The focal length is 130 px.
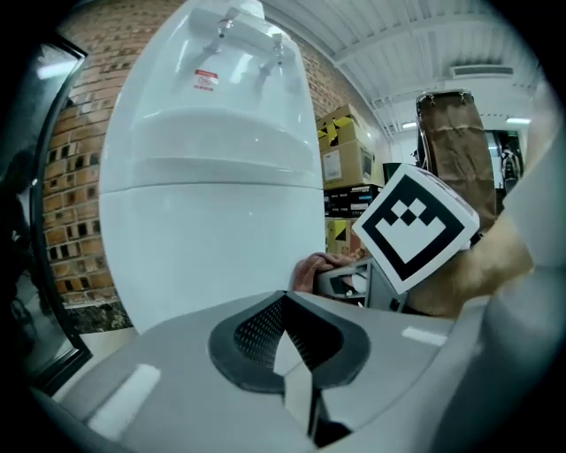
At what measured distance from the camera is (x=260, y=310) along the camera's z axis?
7.4 centimetres

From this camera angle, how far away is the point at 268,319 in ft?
0.262

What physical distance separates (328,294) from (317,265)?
42 millimetres

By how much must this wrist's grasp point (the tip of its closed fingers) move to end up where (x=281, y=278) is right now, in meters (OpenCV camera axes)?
(-0.009, 0.018, 0.065)

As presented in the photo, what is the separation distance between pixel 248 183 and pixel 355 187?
62.9 cm

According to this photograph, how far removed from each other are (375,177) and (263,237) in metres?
0.859

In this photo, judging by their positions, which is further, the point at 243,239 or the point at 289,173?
the point at 289,173

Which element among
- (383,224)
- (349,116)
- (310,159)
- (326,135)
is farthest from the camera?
(326,135)

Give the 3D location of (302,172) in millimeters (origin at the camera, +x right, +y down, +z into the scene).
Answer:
(31, -82, 194)

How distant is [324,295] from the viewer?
160 mm

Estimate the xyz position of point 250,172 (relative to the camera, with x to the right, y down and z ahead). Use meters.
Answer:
(-0.034, -0.057, 0.137)

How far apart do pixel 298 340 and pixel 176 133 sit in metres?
0.192

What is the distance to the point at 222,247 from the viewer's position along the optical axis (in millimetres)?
124

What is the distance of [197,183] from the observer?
104mm

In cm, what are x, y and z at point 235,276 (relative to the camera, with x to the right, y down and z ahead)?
(-4.9, 5.4, 13.3)

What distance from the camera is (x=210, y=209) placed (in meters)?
0.114

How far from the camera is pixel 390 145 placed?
3.127 m

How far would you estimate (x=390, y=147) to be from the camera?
10.290 ft

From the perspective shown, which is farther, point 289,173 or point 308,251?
point 308,251

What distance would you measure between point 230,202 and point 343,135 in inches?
28.96

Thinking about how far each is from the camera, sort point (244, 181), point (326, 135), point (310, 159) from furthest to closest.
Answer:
point (326, 135) → point (310, 159) → point (244, 181)

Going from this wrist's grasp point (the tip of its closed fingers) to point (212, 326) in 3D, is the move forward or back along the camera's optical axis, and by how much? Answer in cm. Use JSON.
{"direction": "back", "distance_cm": 5.6}

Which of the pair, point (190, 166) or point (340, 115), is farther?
point (340, 115)

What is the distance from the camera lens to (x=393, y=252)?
71 mm

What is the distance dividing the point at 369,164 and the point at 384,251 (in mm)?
786

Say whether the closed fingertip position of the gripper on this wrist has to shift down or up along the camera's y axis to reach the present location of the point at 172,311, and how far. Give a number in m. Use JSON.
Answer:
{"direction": "down", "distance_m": 0.026}

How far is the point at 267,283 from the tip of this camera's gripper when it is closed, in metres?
0.060
